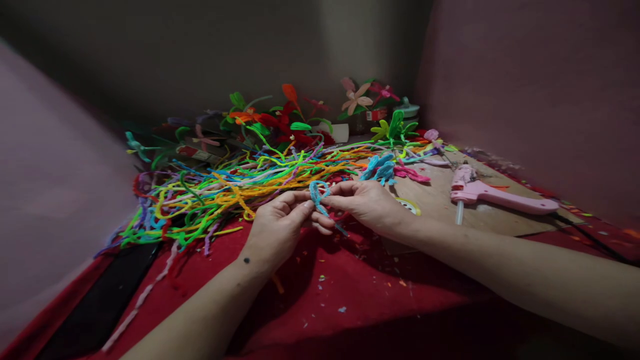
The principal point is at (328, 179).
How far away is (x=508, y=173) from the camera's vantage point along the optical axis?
11.30 inches

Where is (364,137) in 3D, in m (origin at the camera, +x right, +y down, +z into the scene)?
(0.113, -0.176, 0.495)

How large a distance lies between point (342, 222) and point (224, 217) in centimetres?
22.1

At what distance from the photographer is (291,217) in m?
0.180

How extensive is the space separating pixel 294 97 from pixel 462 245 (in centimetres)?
49.7

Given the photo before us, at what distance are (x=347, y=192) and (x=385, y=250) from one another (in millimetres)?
117

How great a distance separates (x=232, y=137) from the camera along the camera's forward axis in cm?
45.1

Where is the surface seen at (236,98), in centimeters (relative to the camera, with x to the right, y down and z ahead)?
(-21.7, -25.5, 37.6)

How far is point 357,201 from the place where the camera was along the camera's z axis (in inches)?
7.19

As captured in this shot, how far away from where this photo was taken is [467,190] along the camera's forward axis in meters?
0.242

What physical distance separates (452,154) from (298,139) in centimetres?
36.4

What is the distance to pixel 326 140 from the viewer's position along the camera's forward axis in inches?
18.89

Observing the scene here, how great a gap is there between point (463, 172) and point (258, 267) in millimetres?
344

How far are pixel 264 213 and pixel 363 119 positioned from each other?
49.3cm

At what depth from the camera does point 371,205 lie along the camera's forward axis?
0.172 meters

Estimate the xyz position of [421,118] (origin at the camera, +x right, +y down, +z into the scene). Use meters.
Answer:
(0.252, -0.220, 0.429)

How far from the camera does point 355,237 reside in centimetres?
23.9

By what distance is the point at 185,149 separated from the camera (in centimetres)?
41.5
